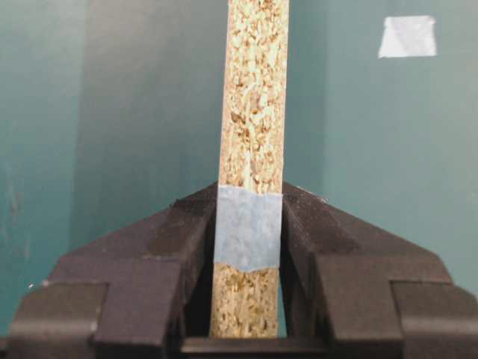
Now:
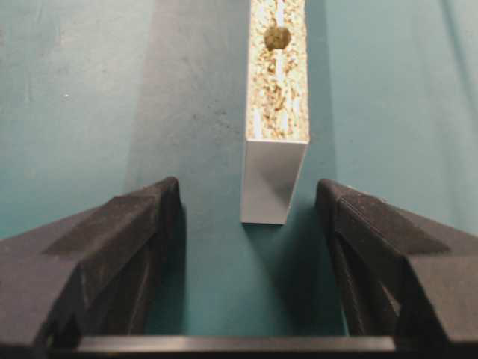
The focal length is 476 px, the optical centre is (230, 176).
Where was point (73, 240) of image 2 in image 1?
on the gripper
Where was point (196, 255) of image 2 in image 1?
out of view
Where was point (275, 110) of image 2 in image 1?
moved
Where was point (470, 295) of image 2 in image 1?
on the gripper
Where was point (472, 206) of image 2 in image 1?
out of view
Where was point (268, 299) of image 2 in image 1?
out of view
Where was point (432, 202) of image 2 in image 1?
out of view
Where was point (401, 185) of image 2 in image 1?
out of view
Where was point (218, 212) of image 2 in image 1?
out of view
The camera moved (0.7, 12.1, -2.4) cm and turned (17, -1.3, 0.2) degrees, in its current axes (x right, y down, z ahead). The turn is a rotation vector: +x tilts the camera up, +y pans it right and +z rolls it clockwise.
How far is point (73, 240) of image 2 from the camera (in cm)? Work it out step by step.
Match in image 1: it moves with the camera, so can't triangulate
Depth by eye ≈ 9.2 cm
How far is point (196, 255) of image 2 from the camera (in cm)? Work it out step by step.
Match in image 1: out of view, so can't triangulate
Depth by eye ≈ 15.1 cm
